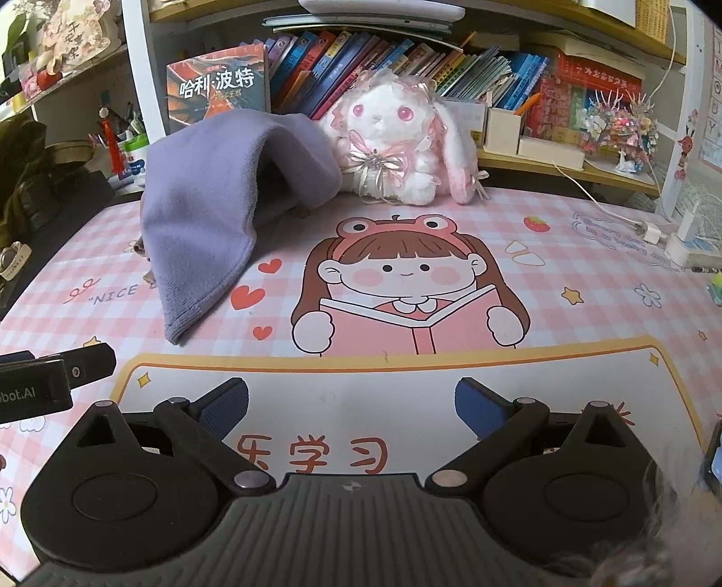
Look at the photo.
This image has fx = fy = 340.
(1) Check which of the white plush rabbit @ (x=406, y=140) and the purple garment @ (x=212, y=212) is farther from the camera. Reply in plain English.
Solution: The more distant is the white plush rabbit.
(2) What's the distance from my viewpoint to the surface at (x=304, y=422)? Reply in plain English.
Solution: It's about 212 mm away.
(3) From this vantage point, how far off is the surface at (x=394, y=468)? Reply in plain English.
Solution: Close to 186 mm.
